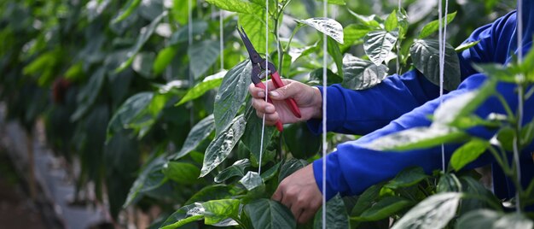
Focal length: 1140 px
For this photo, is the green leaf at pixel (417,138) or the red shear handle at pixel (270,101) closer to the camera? It's the green leaf.
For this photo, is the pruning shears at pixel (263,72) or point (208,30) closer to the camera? It's the pruning shears at pixel (263,72).
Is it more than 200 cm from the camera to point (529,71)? no
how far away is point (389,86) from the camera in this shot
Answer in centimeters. I'd estimate 189.1 cm.
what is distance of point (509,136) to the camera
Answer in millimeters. I'd estimate 1493 mm.
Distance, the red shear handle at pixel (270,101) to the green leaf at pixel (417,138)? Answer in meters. It comes to 0.475 m.
